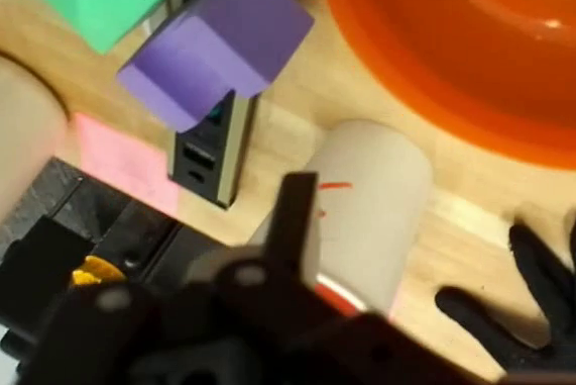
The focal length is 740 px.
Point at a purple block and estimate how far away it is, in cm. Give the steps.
Position in the image: (223, 47)
Edge pixels: (180, 12), (257, 93)
Apparent size = sqrt((257 - 180)**2 + (93 - 12)**2) = 112 px
Real size ~ 4.0 cm
Depth = focal length * real size / apparent size = 740 * 4.0 / 112 = 26.4 cm
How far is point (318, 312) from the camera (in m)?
0.104
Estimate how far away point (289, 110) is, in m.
0.383
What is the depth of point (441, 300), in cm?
45.6
